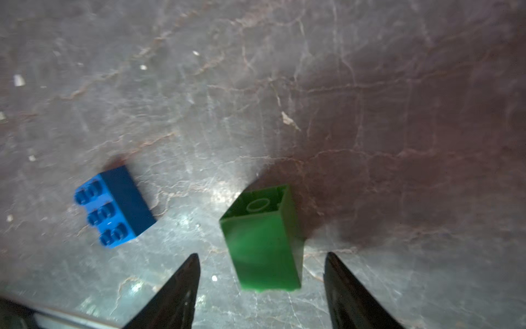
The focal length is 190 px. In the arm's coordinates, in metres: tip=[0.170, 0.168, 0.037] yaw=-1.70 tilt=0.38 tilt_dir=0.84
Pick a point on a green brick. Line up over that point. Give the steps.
Green brick: at (263, 239)
Going straight down, the gripper lands at: (257, 265)
Gap right in the image: about 0.004 m
Gap up in the image: about 0.019 m
Image right, in the arm's axes = (cos(yaw), sin(yaw)) = (cos(-1.70), sin(-1.70)) = (-0.129, -0.992)
Image up, in the arm's axes = (-sin(yaw), cos(yaw)) = (0.992, -0.129)
Move = gap right * image right + gap up * image up = 0.004 * (-0.129, -0.992) + 0.019 * (0.992, -0.129) = (0.018, -0.006) m
New position = tip + move = (0.170, 0.168) + (0.018, -0.006) = (0.188, 0.162) m
Length of the move = sqrt(0.018^2 + (-0.006)^2) = 0.019 m
Lined up to begin with (within 0.02 m)? 0.019 < 0.02, so yes
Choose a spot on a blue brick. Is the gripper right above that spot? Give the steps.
Blue brick: at (108, 195)
Going straight down, the gripper lands at: (257, 265)
Gap right in the image: about -0.108 m
Gap up in the image: about 0.019 m
Image right, in the arm's axes = (cos(yaw), sin(yaw)) = (cos(-1.70), sin(-1.70)) = (-0.129, -0.992)
Image up, in the arm's axes = (-sin(yaw), cos(yaw)) = (0.992, -0.129)
Move = gap right * image right + gap up * image up = -0.108 * (-0.129, -0.992) + 0.019 * (0.992, -0.129) = (0.033, 0.105) m
New position = tip + move = (0.170, 0.168) + (0.033, 0.105) = (0.203, 0.273) m
Length of the move = sqrt(0.033^2 + 0.105^2) = 0.110 m
Lined up (within 0.02 m)? 0.110 >= 0.02, so no
